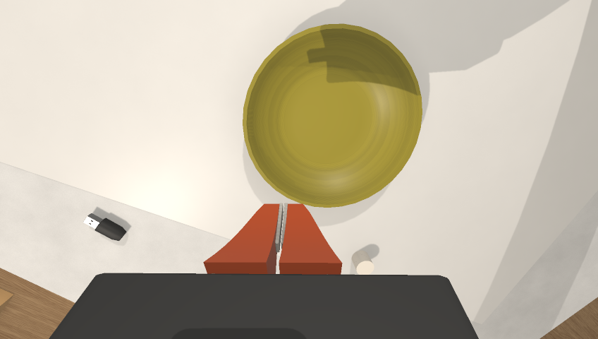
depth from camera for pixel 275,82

208 millimetres.

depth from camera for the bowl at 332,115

232 millimetres.

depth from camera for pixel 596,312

1705 millimetres.

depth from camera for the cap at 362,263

272 millimetres.

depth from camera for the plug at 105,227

240 millimetres.

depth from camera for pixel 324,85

223 millimetres.

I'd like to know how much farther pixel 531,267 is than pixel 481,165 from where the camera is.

55 millimetres.

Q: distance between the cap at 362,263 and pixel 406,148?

128 millimetres.

